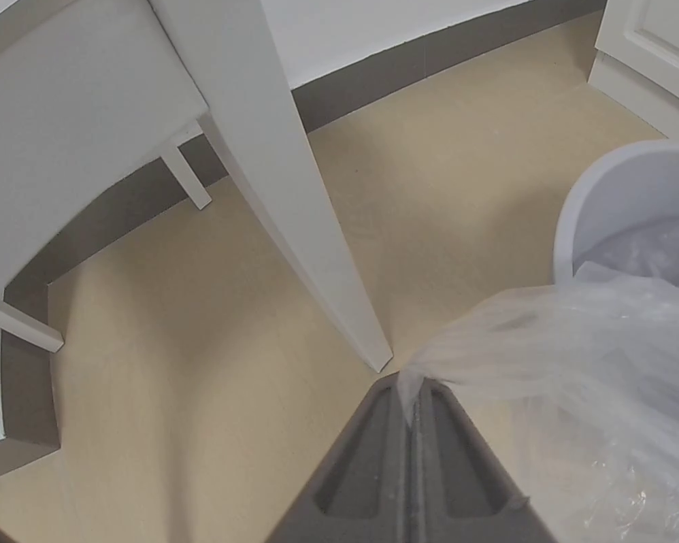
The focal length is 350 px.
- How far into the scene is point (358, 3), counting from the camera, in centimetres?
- 43 centimetres
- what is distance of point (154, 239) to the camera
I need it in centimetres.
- 55 centimetres
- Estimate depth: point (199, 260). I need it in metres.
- 0.51 metres
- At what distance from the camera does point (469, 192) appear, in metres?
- 0.47 metres
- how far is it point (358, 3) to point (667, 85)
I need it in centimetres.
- 53 centimetres
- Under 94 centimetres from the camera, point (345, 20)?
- yes
